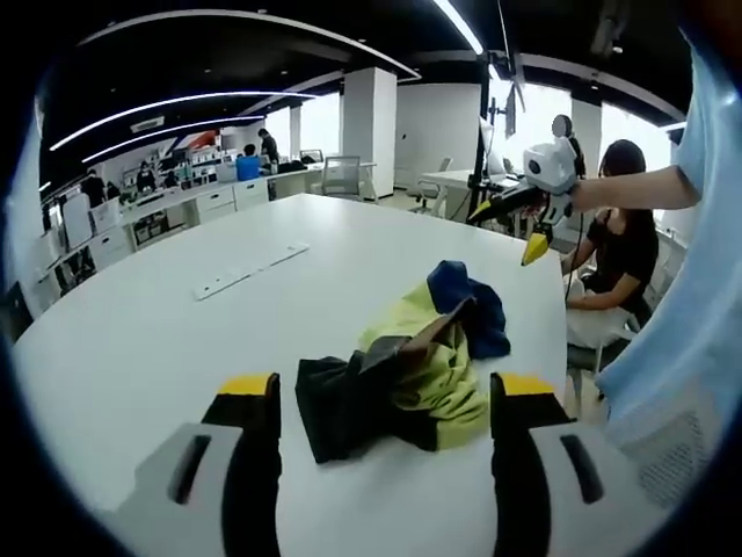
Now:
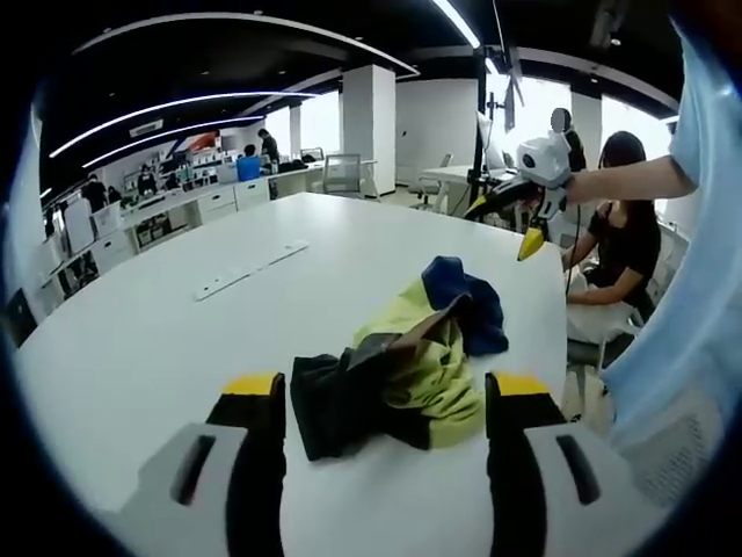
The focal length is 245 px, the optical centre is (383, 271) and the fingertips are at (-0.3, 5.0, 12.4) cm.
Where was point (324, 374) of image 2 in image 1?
[330, 376]
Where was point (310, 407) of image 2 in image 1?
[317, 410]
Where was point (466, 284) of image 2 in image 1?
[470, 288]
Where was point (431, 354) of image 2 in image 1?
[440, 356]
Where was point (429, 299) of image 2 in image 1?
[434, 303]
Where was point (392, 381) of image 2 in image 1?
[401, 383]
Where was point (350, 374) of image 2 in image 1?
[362, 377]
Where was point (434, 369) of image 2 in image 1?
[442, 371]
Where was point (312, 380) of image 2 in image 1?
[319, 382]
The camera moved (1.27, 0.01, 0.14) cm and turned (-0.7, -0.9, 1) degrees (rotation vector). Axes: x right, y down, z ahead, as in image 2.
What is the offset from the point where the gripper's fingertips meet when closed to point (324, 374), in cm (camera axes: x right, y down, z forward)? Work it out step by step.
Same point in image 1: (330, 376)
Lens distortion: too large to triangulate
Depth ≈ 23.6 cm
Right of the camera ≈ -6.2 cm
Down from the camera ≈ 10.7 cm
From the fingertips = (right, down, depth) - fingertips = (-6.2, 10.7, 23.6) - (-0.3, 5.0, 12.4) = (-5.9, 5.7, 11.2) cm
Would closing now pinch that exact spot? no
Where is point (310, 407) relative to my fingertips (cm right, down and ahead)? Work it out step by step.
Same point in image 1: (317, 410)
Lens distortion: too large to triangulate
Depth ≈ 20.2 cm
Right of the camera ≈ -7.0 cm
Down from the camera ≈ 13.1 cm
From the fingertips = (right, down, depth) - fingertips = (-7.0, 13.1, 20.2) - (-0.3, 5.0, 12.4) = (-6.7, 8.1, 7.8) cm
Would closing now pinch that exact spot? no
